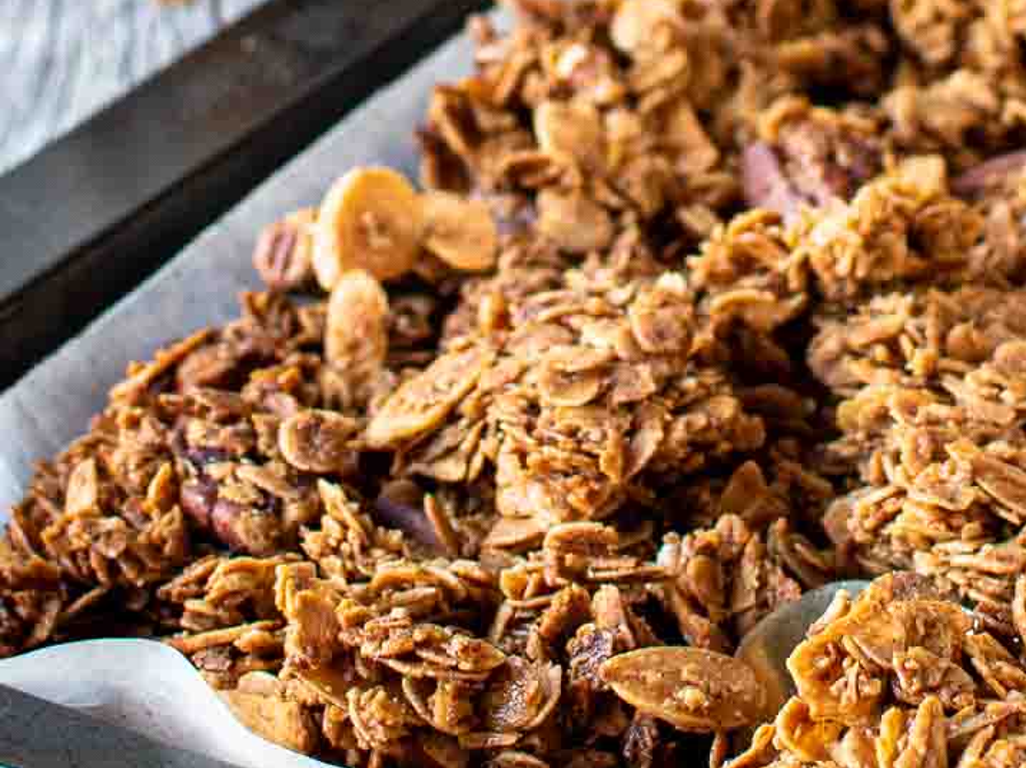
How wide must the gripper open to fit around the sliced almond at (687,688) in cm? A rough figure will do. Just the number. 1
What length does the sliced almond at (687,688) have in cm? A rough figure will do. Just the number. 2
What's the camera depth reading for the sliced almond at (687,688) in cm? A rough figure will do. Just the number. 45
